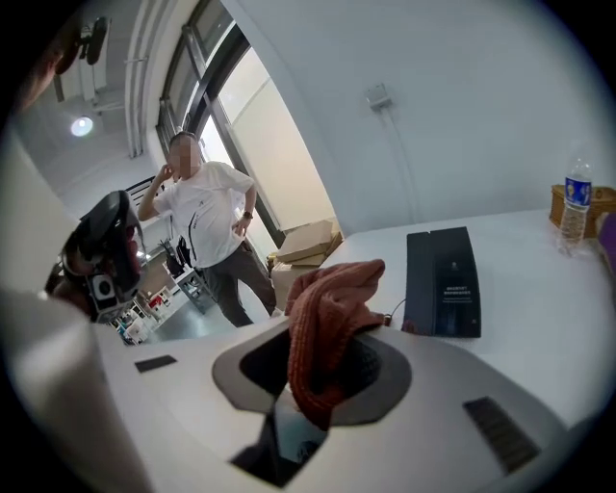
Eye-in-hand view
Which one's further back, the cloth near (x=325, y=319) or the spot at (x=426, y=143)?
The spot at (x=426, y=143)
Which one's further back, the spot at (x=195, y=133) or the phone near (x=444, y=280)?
The spot at (x=195, y=133)
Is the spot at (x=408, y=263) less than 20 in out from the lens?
Yes
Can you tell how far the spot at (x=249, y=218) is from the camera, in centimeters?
86.2 cm
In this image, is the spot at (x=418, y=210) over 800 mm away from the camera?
No
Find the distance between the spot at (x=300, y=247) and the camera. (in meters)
0.653 m
